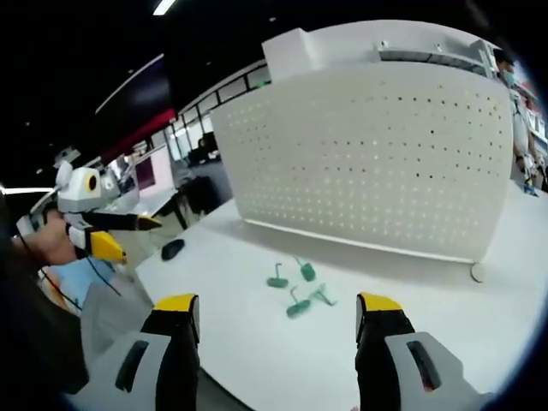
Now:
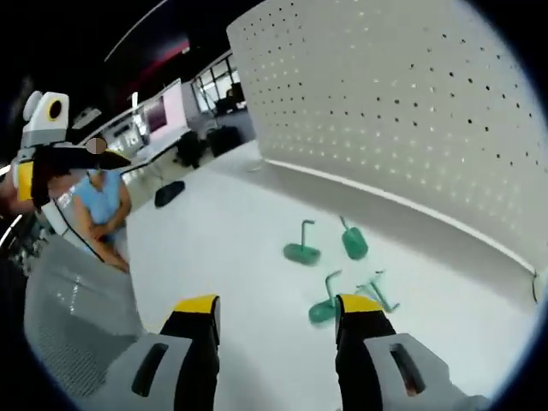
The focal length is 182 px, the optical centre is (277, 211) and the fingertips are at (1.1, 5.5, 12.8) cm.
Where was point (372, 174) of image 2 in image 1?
[333, 226]
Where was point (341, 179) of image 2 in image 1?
[305, 233]
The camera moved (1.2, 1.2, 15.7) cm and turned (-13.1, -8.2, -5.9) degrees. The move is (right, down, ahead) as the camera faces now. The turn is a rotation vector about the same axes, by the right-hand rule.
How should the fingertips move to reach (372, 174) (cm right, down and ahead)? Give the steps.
Same point in image 1: (333, 226)
Lens distortion: too large to triangulate
Depth ~ 25.1 cm
Right of the camera ~ 14.9 cm
Down from the camera ~ -5.9 cm
From the fingertips = (right, down, depth) - fingertips = (14.9, -5.9, 25.1) - (1.1, 5.5, 12.8) = (13.8, -11.4, 12.3) cm
Is that point where the fingertips would close? no
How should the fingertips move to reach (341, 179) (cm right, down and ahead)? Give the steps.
Same point in image 1: (305, 233)
Lens distortion: too large to triangulate
Depth ~ 30.5 cm
Right of the camera ~ 11.3 cm
Down from the camera ~ -5.8 cm
From the fingertips = (right, down, depth) - fingertips = (11.3, -5.8, 30.5) - (1.1, 5.5, 12.8) = (10.2, -11.3, 17.7) cm
Is that point where the fingertips would close? no
